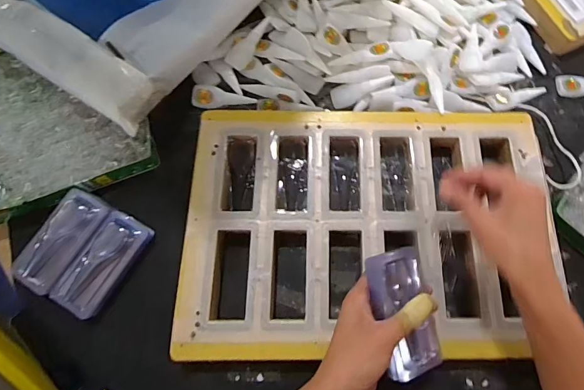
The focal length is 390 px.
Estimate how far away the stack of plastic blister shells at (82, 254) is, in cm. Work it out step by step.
Edge pixels: (109, 204), (41, 296)
Physical span ≈ 12.9 cm
Span in pixels = sqrt((109 - 41)^2 + (296 - 204)^2) = 114 px
Depth = focal length * physical span / span in pixels = 390 * 12.9 / 114 = 44.1 cm
